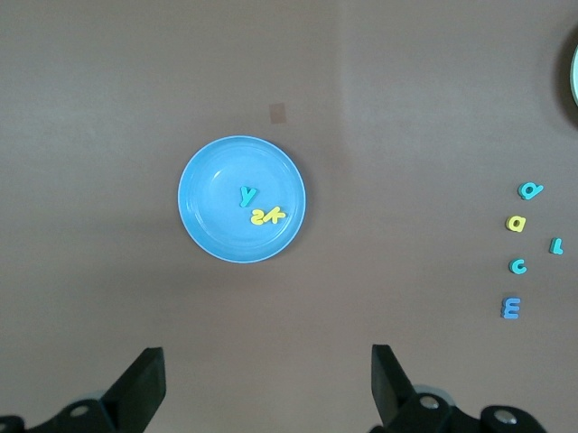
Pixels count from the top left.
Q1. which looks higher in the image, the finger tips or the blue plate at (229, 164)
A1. The blue plate at (229, 164) is higher in the image.

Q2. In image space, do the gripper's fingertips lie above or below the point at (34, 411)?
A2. In the camera image, the gripper's fingertips are above the point at (34, 411).

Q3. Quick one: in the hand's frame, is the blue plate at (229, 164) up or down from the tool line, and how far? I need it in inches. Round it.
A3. It's 5 inches up in the gripper's frame.

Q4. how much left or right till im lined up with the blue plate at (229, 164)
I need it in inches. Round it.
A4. Something like 3 inches left.

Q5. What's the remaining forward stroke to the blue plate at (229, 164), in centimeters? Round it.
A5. It's 40 centimeters.

